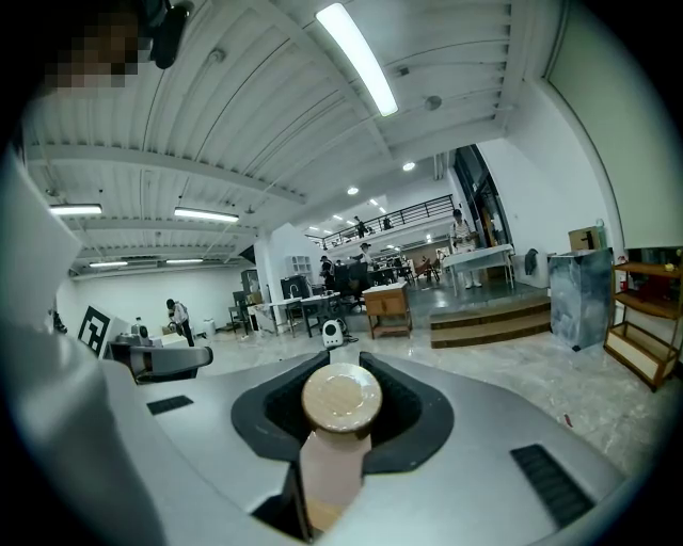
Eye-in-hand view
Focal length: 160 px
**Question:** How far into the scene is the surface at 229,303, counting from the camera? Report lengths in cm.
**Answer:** It's about 542.8 centimetres away.

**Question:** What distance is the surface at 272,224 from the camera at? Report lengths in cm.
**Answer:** That's 379.9 centimetres.

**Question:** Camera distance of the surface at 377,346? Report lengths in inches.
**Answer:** The surface at 377,346 sits about 83.9 inches away.

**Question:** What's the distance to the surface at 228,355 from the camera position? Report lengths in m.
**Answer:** The camera is 2.576 metres from the surface at 228,355.

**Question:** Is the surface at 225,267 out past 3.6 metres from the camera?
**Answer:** Yes

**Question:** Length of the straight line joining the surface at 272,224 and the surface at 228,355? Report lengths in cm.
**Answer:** I get 316.8 centimetres.

